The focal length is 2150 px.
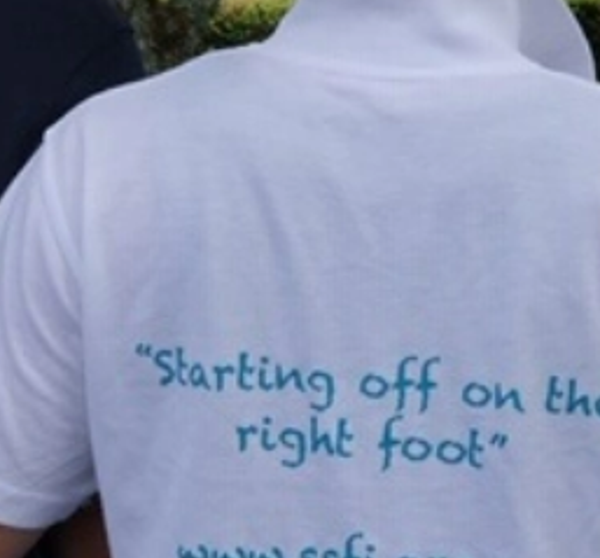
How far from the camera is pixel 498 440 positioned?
150 cm

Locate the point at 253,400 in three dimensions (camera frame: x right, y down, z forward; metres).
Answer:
(-0.03, 0.08, 1.51)

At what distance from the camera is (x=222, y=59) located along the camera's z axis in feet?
5.10

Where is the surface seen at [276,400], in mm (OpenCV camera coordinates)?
(-17, 85, 1510)

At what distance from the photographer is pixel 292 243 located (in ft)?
4.90

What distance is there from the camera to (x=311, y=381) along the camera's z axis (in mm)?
1507

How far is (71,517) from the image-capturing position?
183 cm

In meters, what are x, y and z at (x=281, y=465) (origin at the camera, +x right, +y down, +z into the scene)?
(-0.01, 0.13, 1.52)

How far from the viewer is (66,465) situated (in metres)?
1.62

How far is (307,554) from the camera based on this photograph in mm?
1524

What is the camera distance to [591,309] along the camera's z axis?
1474 millimetres

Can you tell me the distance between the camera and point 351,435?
4.93 feet
